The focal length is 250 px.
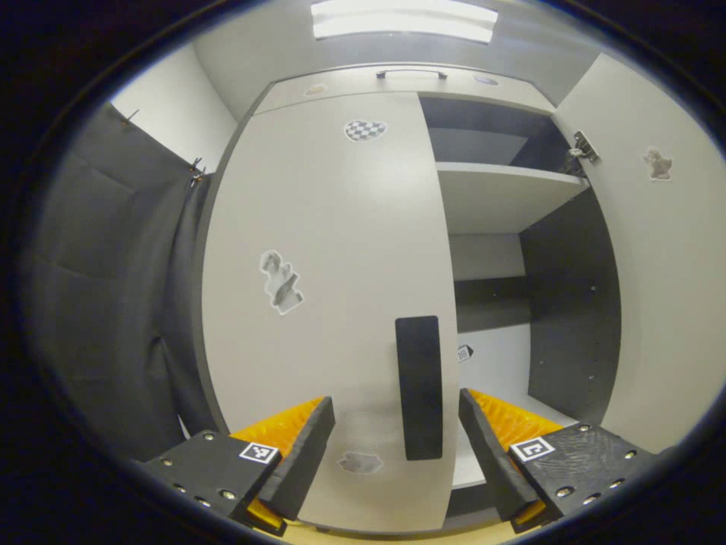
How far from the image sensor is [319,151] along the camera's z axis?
0.309 meters

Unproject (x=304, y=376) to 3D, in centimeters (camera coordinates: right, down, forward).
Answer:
(-6.8, 12.9, 23.9)

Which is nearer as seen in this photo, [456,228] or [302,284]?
[302,284]

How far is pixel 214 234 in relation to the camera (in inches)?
11.74

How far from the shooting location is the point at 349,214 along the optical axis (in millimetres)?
275

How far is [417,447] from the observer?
6.65 inches

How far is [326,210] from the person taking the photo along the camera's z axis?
0.920ft

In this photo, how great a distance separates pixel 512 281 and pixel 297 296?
533 mm

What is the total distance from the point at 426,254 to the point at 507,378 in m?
0.518

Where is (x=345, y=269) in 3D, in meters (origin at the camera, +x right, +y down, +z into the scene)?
(-0.018, -0.003, 0.259)

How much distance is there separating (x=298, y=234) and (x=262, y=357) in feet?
0.557

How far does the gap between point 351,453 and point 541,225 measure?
23.84 inches

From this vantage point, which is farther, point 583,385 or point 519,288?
point 519,288

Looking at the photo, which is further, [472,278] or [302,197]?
[472,278]

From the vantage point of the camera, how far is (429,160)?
0.922 ft

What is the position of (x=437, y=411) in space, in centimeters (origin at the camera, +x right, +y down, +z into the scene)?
(6.3, 14.2, 17.6)

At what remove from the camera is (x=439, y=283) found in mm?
242

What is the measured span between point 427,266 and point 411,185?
0.116m

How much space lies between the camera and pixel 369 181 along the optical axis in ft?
0.929

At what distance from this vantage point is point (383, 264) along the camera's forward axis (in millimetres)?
255

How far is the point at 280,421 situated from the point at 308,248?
8.14 inches
